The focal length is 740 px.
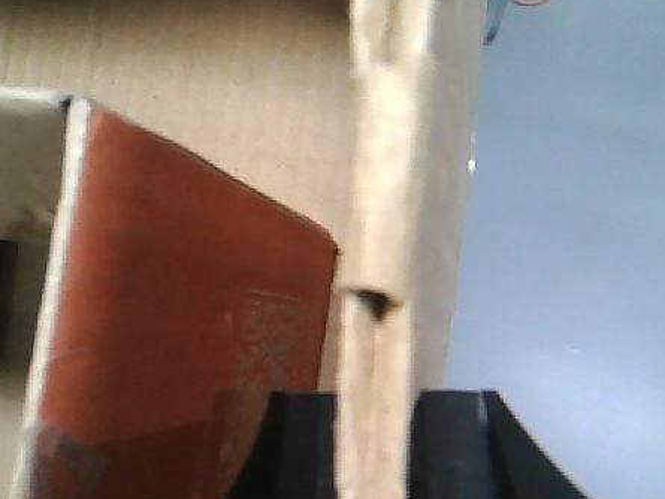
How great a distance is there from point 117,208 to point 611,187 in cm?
115.7

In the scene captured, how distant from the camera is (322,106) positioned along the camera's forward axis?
0.904 ft

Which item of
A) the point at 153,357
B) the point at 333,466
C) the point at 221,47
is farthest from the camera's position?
the point at 221,47

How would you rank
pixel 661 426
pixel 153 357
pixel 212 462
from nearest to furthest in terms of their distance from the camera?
1. pixel 153 357
2. pixel 212 462
3. pixel 661 426

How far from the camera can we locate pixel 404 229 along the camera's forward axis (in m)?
0.10

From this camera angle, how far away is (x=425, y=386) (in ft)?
0.37

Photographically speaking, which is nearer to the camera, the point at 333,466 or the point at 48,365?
the point at 333,466

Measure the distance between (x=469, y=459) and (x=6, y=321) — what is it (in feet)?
0.78

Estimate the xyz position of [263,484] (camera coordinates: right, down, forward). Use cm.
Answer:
(-0.8, 2.9, 9.2)

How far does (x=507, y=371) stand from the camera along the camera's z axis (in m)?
1.14

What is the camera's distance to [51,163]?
15.9cm

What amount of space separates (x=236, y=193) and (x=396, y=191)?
9.5 cm

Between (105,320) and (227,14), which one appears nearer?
(105,320)

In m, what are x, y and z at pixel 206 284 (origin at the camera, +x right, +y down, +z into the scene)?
(-0.029, 0.008, 0.174)

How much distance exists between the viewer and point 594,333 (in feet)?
3.70

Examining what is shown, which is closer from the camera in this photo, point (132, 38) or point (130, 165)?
point (130, 165)

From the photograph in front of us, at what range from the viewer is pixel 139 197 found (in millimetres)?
141

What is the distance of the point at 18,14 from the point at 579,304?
1.00 metres

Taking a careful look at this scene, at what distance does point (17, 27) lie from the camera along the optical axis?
30.0cm

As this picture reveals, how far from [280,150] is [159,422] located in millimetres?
140

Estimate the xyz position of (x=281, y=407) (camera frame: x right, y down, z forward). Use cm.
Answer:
(-0.7, 2.2, 10.5)

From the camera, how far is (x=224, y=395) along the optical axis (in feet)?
0.63

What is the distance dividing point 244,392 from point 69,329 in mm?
85
